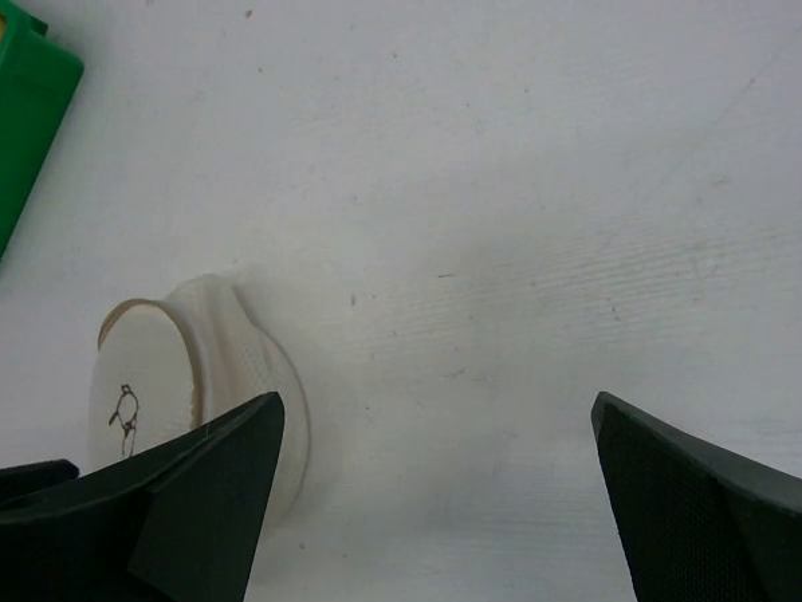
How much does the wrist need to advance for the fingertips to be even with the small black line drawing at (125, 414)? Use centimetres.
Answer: 8.8 cm
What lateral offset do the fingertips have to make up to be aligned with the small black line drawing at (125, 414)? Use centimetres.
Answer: 19.6 cm left
